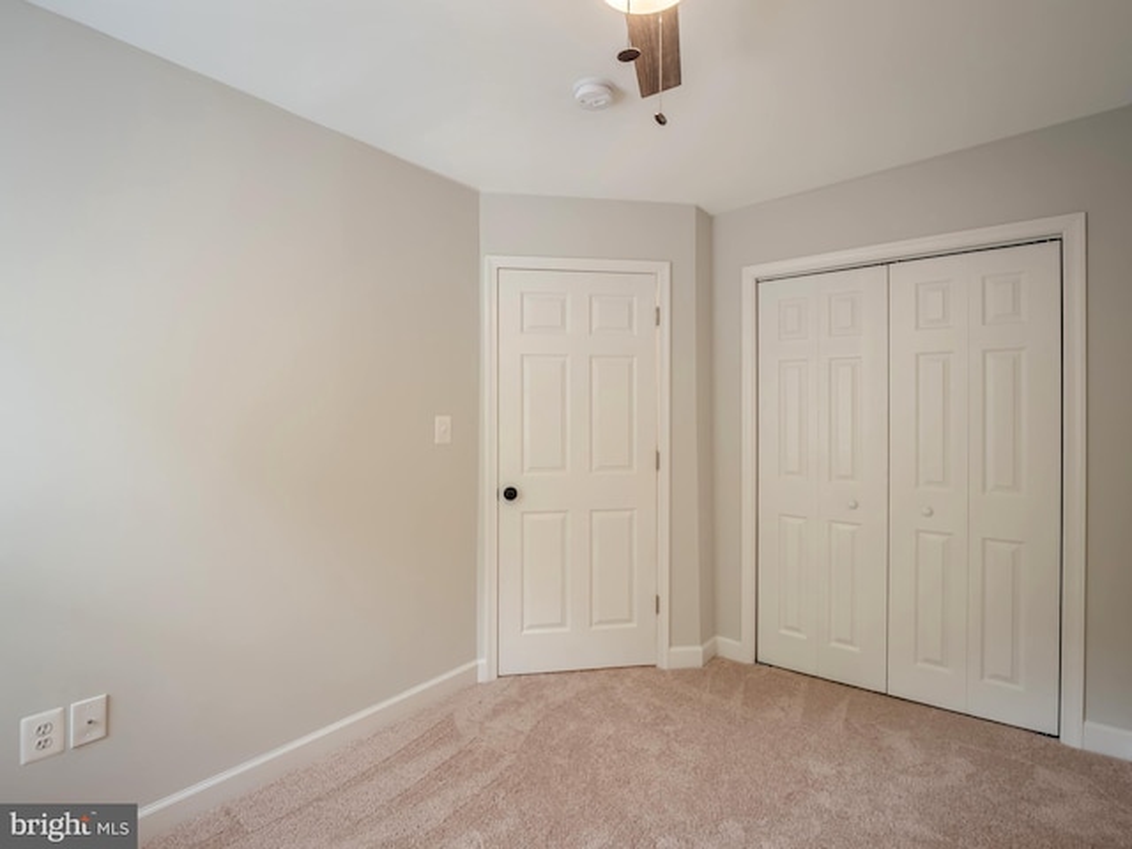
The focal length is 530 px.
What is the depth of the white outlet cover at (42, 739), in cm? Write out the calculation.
Edge pixels: (63, 708), (20, 764)
True size ~ 19.3 cm
Size in the image = sqrt((63 - 20)**2 + (764 - 708)**2) = 71 px
Distance from the camera = focal length * true size / size in the image = 530 * 19.3 / 71 = 144.1 cm
